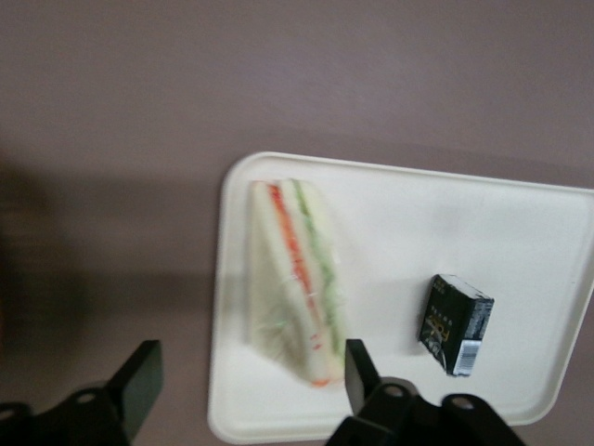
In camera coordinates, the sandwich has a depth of 25 cm.
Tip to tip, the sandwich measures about 15 cm.
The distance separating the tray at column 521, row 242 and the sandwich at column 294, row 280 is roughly 24 cm.
